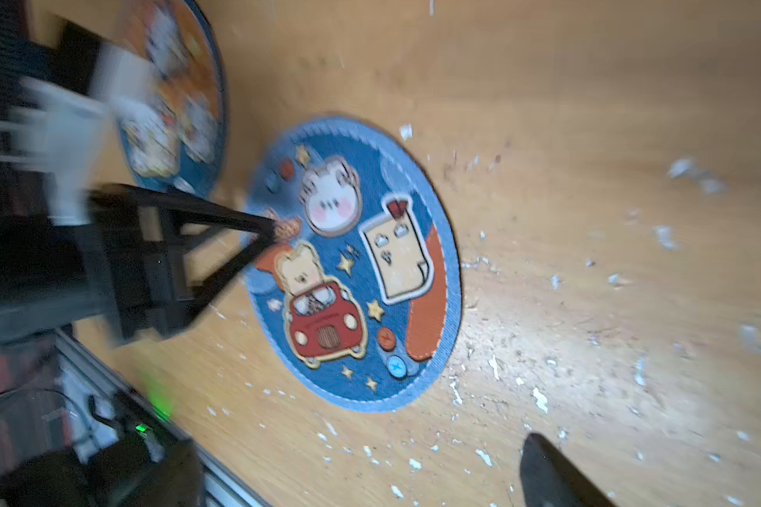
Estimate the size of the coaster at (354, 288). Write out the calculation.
True size ≈ 17.2 cm
Opposite edges: (298, 127), (406, 404)
Size in pixels = sqrt((406 - 298)^2 + (404 - 127)^2) = 297 px
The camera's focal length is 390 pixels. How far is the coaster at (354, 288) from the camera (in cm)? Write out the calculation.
Depth = focal length * true size / size in pixels = 390 * 17.2 / 297 = 22.6 cm
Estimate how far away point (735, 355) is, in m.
0.142
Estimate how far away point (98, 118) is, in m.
0.180
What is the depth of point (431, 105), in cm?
19.4
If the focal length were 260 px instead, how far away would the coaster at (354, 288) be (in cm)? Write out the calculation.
Depth = focal length * true size / size in pixels = 260 * 17.2 / 297 = 15.1 cm
